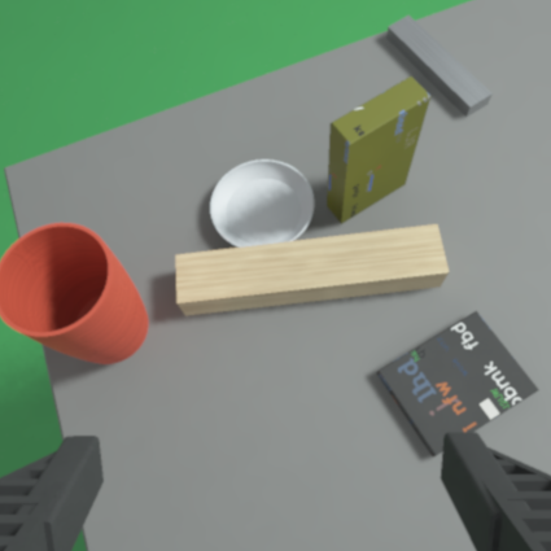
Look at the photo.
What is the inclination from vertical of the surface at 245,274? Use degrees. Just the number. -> 90
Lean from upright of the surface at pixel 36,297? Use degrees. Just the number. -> 3
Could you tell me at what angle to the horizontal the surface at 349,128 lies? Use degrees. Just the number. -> 1
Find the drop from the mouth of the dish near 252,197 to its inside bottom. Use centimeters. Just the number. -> 1
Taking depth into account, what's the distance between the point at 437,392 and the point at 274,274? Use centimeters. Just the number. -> 12
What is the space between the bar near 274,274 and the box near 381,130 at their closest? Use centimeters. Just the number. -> 2
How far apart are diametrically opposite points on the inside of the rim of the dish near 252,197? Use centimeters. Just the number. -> 7
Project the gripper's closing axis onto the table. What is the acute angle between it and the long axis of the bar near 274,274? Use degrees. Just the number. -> 5
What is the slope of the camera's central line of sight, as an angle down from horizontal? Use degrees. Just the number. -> 67
